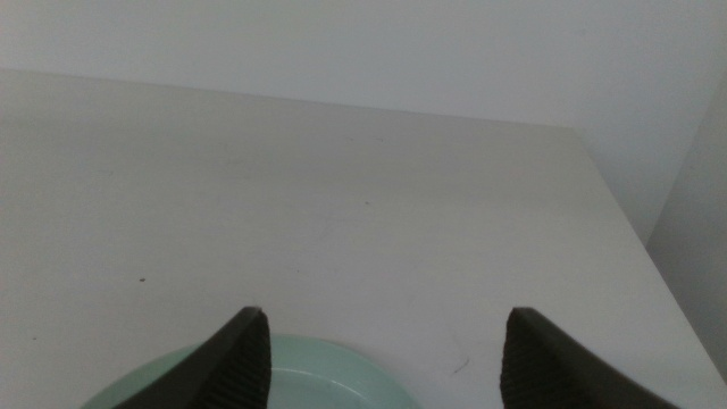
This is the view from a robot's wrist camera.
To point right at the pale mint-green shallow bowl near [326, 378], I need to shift 1.1in left and 4.5in down.
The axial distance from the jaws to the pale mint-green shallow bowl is 5.0in.
